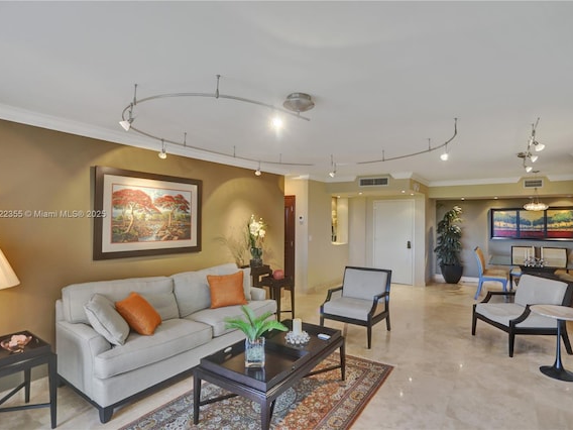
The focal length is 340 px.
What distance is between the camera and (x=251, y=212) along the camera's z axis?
18.0 feet

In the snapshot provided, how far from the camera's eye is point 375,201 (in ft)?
26.9

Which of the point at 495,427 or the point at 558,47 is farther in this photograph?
the point at 495,427

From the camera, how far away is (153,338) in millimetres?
2931

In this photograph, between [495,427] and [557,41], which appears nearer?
[557,41]

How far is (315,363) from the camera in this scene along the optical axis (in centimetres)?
270

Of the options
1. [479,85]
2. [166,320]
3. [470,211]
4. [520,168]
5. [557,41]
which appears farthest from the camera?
[470,211]

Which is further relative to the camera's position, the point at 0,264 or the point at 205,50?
the point at 0,264

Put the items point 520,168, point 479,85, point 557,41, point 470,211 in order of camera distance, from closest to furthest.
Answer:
1. point 557,41
2. point 479,85
3. point 520,168
4. point 470,211

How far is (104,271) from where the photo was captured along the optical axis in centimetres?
367

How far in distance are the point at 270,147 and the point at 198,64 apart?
2269 mm

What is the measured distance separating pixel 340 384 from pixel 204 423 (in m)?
1.20

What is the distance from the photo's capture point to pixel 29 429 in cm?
248

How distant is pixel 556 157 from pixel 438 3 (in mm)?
4601

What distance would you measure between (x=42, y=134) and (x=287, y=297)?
4857 millimetres

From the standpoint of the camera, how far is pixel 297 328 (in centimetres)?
293

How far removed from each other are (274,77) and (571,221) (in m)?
8.24

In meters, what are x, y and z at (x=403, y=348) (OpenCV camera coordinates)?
(1.35, 1.54, 3.87)

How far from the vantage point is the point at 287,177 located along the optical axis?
22.5ft

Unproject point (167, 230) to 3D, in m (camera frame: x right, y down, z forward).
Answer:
(-1.46, 0.19, 4.25)

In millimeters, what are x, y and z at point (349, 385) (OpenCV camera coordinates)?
(564, 1514, 3009)

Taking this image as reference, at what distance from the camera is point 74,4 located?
1.58 m

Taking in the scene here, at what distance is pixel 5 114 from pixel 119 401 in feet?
8.37
